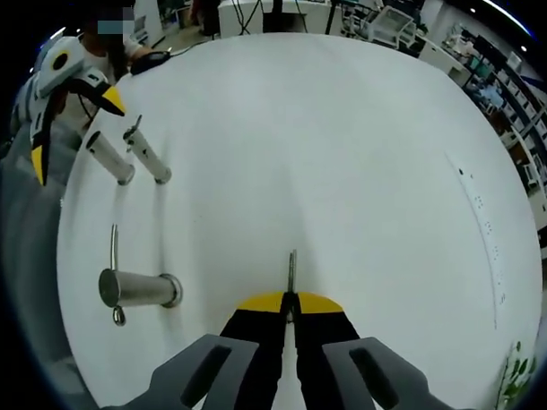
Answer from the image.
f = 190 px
Am I right that point (382, 245) is closer to the camera than point (278, 104), or not? Return JSON.
=> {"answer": true}
Of point (305, 284) and point (240, 200), which sits deeper in the scene? Return JSON.
=> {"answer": "point (240, 200)"}
So which is further, point (339, 199) or point (264, 63)? Return JSON.
=> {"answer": "point (264, 63)"}
In this picture, how far from the camera is point (401, 221) in cm? Return JSON.
=> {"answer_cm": 14.1}
